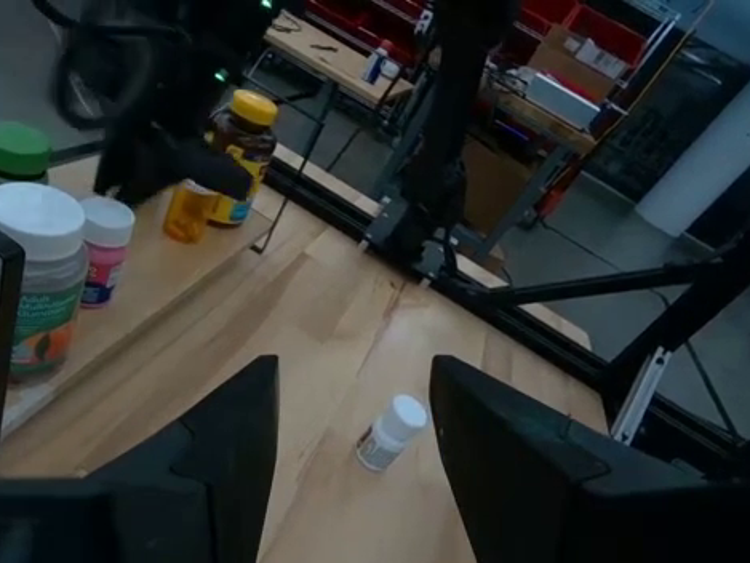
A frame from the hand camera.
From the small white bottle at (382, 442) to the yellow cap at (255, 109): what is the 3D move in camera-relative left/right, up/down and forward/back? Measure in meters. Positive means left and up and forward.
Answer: 0.118, 0.310, 0.068
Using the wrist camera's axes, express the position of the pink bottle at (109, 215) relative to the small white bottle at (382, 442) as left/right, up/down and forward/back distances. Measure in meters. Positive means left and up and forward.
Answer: 0.205, 0.184, -0.077
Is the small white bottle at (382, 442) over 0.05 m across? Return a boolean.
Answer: false
